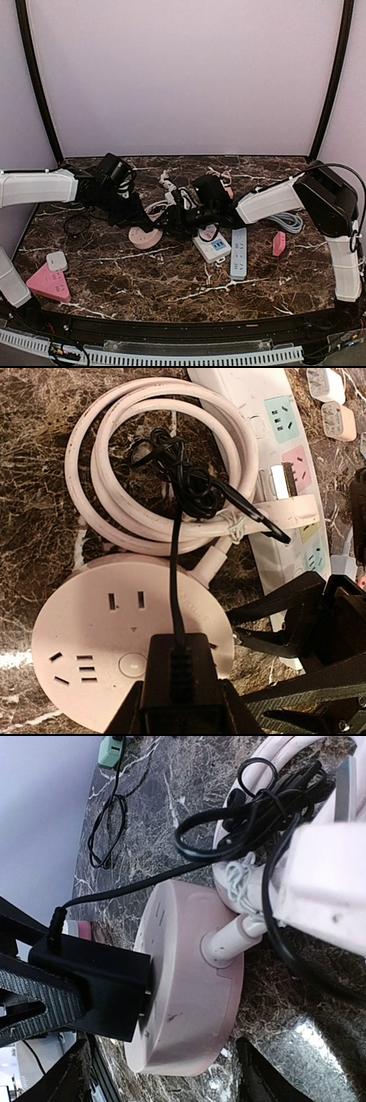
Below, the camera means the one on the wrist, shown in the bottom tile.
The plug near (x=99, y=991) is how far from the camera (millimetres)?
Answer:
93
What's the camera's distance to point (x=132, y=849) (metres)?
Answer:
0.264
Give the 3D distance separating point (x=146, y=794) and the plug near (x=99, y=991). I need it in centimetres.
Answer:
21.3
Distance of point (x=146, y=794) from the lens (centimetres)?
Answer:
24.1
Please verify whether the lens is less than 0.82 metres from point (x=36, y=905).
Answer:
yes
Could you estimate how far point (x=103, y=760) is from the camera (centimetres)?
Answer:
30.4
